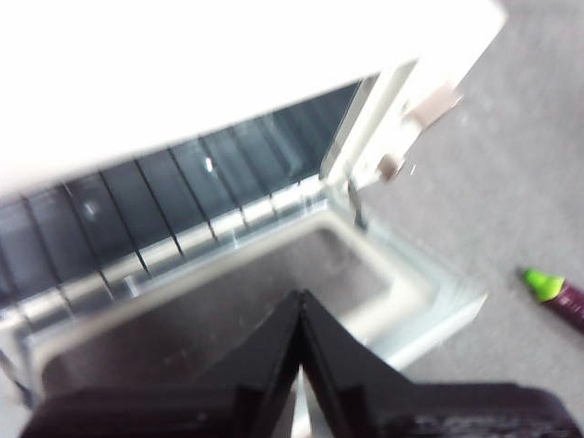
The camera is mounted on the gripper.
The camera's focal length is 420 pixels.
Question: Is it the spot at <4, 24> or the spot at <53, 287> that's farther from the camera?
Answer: spot at <53, 287>

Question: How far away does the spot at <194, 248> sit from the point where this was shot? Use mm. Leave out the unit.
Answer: 325

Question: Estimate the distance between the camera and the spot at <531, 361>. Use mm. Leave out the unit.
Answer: 382

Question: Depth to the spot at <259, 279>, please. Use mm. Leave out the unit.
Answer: 368

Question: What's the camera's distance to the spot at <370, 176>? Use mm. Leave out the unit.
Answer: 369

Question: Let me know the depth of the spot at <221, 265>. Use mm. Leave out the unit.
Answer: 367

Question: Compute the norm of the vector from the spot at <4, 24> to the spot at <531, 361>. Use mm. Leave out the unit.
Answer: 451

